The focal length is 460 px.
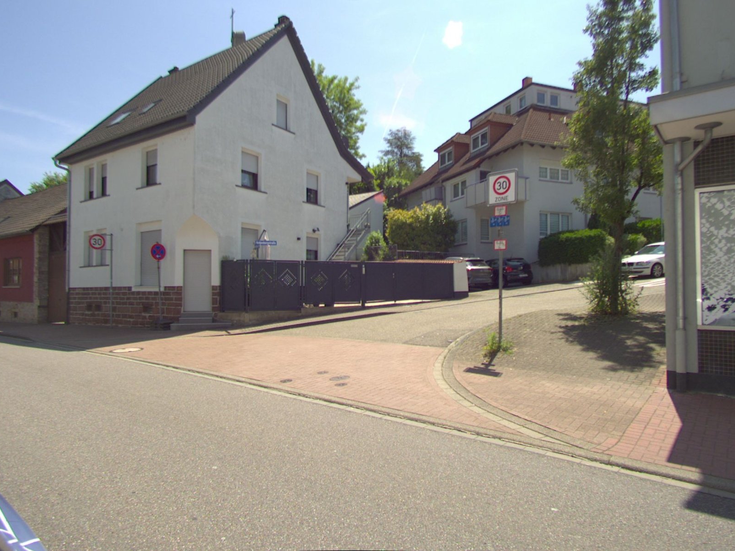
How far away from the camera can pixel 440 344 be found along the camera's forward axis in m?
10.2

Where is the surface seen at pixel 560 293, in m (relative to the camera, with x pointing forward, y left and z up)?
(18.07, -7.51, -0.69)

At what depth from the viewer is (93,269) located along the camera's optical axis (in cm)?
1876

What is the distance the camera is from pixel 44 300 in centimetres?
2195

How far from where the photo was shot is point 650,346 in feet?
28.0

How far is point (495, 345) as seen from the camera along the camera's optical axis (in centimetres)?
875

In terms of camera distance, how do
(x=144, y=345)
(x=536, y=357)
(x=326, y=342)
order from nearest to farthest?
(x=536, y=357) < (x=326, y=342) < (x=144, y=345)

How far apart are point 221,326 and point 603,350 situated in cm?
1178

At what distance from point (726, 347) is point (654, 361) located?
1.71 meters

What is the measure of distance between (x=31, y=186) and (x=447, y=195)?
146ft

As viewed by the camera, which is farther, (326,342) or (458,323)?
(458,323)

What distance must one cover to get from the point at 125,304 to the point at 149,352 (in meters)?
7.31

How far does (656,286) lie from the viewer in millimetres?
16950

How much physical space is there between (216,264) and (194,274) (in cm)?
87

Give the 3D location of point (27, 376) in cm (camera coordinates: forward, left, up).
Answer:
(799, 603, -174)

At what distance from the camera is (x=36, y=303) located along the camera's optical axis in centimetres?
2175

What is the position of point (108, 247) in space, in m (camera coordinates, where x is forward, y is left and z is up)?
(17.75, 10.19, 1.06)

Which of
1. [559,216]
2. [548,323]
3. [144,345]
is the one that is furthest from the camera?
[559,216]

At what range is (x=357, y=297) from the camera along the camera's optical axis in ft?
55.3

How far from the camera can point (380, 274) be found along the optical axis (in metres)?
17.2

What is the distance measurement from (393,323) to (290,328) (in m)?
3.27

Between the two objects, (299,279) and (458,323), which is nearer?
(458,323)

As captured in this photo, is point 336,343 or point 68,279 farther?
point 68,279
